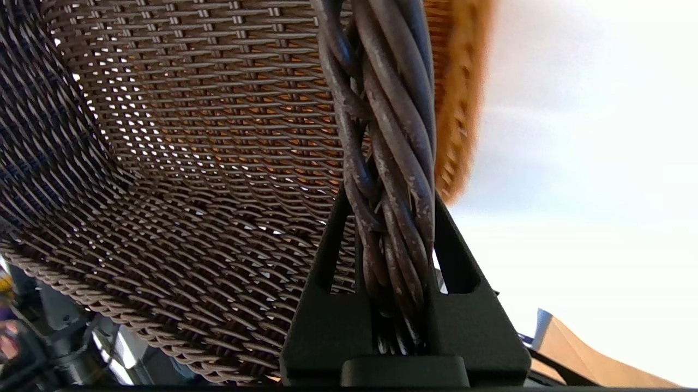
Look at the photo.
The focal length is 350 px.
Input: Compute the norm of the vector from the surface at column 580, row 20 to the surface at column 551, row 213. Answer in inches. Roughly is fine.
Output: 6
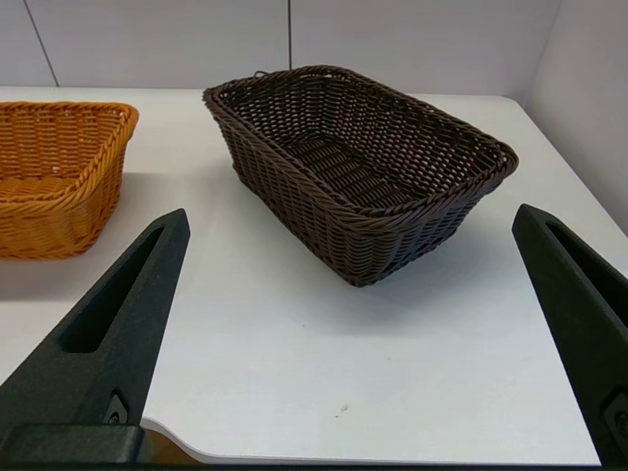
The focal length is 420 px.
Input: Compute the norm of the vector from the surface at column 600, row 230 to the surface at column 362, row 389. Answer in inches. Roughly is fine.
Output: 13
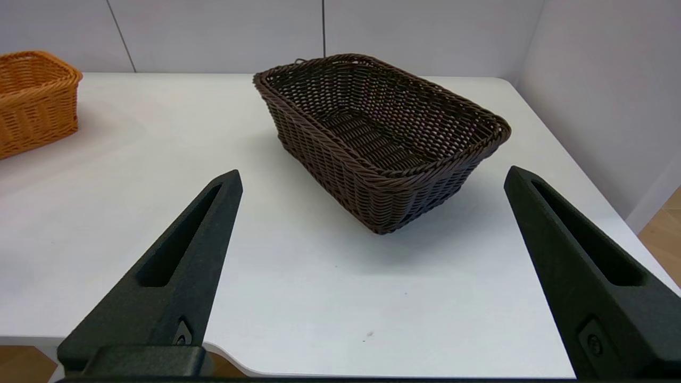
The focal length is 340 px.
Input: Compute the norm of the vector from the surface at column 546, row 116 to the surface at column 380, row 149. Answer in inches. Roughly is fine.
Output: 14
